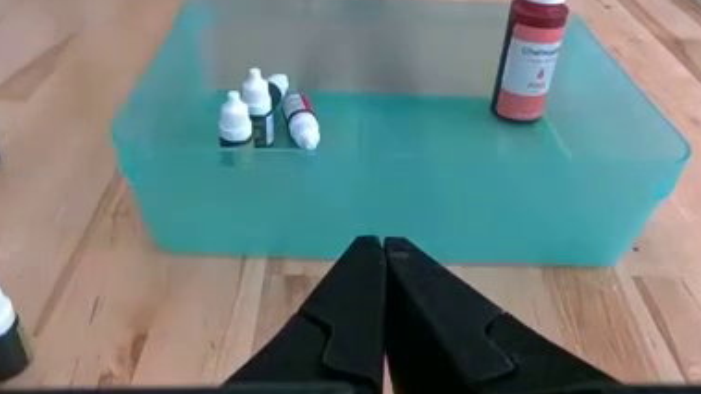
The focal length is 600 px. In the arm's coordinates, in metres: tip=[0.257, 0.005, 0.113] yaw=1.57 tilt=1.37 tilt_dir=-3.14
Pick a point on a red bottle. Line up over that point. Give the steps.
Red bottle: pixel (531, 43)
Going straight down, the gripper lands: below the picture
Error right in the picture ≈ 0.115 m
Error up in the picture ≈ 0.266 m
Picture right, in the arm's axes = (cos(yaw), sin(yaw)) = (cos(1.57), sin(1.57)) = (0.001, 1.000)
Picture up, in the arm's axes = (-sin(yaw), cos(yaw)) = (-1.000, 0.001)
Move = error right * picture right + error up * picture up = 0.115 * (0.001, 1.000) + 0.266 * (-1.000, 0.001) = (-0.266, 0.115) m
New position = tip + move = (0.257, 0.005) + (-0.266, 0.115) = (-0.009, 0.120) m
Distance to move = sqrt((-0.266)^2 + 0.115^2) = 0.290 m
Lined up before moving (within 0.02 m)? 0.290 >= 0.02, so no
